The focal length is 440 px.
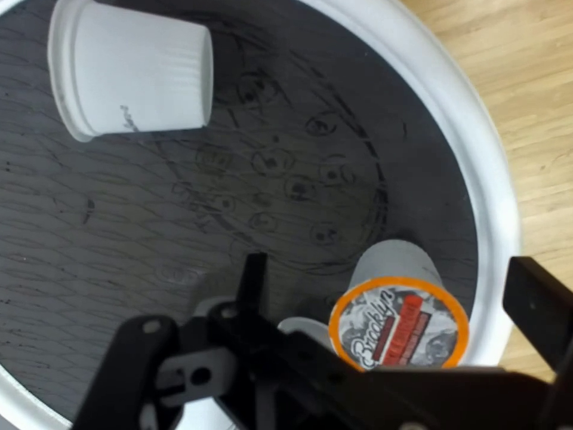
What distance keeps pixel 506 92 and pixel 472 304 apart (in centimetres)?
19.6

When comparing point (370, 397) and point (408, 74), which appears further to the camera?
point (408, 74)

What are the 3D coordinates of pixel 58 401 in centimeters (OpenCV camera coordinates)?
(-13.1, 10.7, 25.8)

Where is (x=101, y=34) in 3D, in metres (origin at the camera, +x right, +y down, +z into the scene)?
(-0.057, -0.056, 0.139)

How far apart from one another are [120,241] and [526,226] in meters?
0.314

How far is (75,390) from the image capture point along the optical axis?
0.832 ft

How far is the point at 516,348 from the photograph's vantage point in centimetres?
40.2

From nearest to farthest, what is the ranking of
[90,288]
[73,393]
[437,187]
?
[437,187] < [90,288] < [73,393]

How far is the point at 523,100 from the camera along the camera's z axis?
319 millimetres

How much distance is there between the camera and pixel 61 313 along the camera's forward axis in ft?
0.769

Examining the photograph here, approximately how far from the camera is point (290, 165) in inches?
7.39

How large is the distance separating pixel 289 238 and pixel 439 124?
0.266 feet

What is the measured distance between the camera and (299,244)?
0.202 m

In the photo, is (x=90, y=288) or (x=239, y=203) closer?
(x=239, y=203)

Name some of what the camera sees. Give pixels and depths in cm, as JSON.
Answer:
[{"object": "can", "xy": [399, 311], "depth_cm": 15.6}]

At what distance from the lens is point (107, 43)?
139mm

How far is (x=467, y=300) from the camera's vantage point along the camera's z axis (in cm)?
19.7

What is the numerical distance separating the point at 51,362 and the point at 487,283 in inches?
9.11
